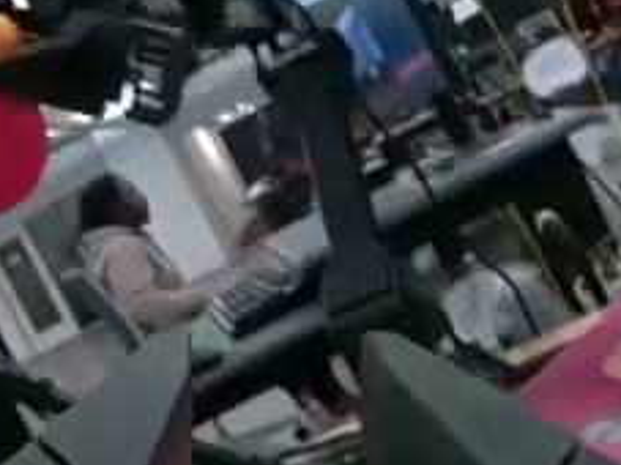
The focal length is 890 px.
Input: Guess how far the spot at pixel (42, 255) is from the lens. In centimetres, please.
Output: That's 456.4 cm.
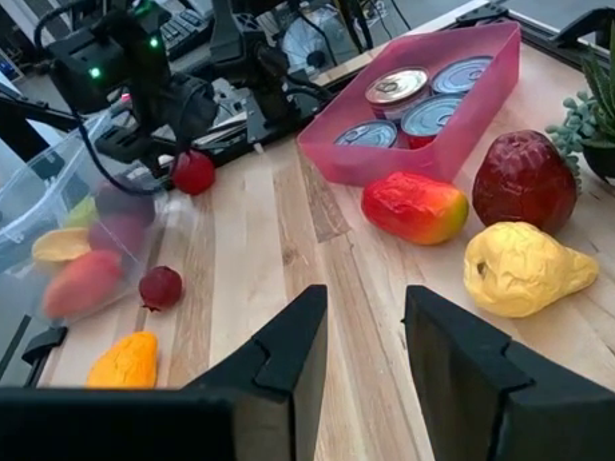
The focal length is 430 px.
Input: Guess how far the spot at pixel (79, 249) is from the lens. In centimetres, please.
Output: That's 48.1 cm.
